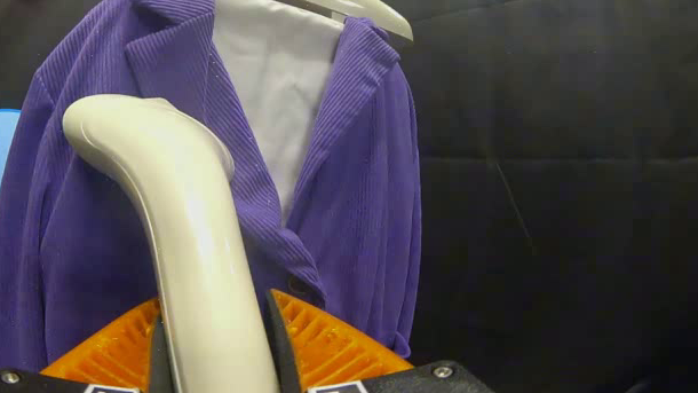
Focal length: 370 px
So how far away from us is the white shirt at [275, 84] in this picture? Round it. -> about 29 centimeters
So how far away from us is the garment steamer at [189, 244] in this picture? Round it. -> about 11 centimeters
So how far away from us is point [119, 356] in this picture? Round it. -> about 8 centimeters
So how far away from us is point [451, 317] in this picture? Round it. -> about 81 centimeters
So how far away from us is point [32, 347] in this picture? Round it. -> about 16 centimeters
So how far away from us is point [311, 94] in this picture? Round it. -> about 31 centimeters
